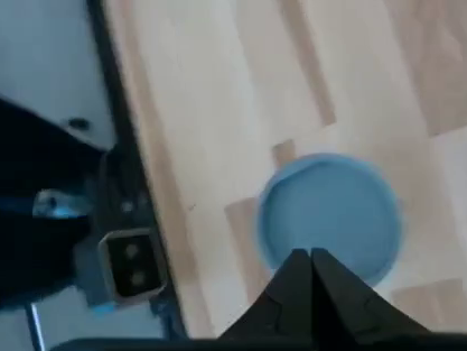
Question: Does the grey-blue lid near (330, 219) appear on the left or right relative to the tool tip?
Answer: right

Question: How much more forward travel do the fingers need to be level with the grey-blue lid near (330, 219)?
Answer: 0.047 m

